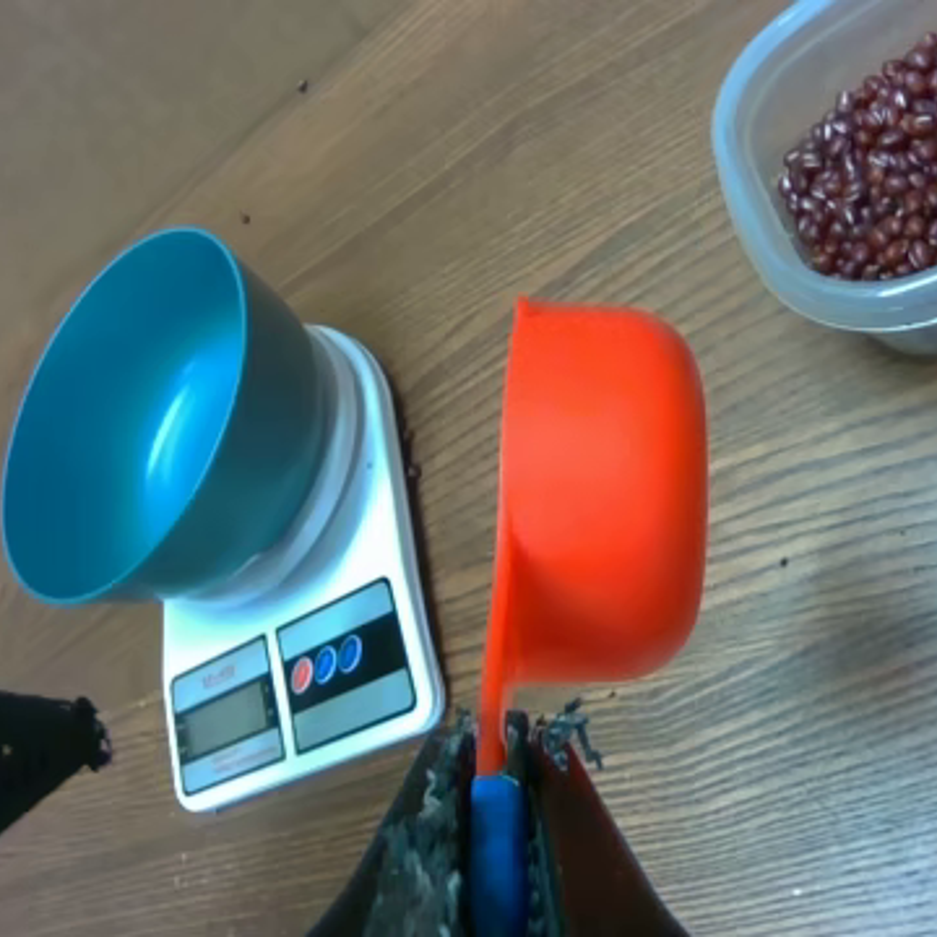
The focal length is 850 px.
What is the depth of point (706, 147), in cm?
35.5
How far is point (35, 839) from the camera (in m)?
0.46
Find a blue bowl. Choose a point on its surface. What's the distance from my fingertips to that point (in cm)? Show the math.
Where the fingertips would meet: at (520, 775), depth: about 9.5 cm
Blue bowl: at (173, 420), depth: about 42.8 cm
Ahead = object depth - fingertip depth = 42.8 - 9.5 = 33.3 cm
Right of the fingertips: about -17.7 cm
Down from the fingertips: about -5.7 cm
Straight-line distance = sqrt(ahead^2 + right^2 + down^2) = sqrt(33.3^2 + (-17.7)^2 + (-5.7)^2) = 38.1 cm
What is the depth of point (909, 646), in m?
0.25
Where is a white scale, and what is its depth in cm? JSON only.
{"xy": [300, 651], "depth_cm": 36.4}
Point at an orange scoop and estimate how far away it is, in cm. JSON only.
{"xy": [599, 555], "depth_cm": 10.7}
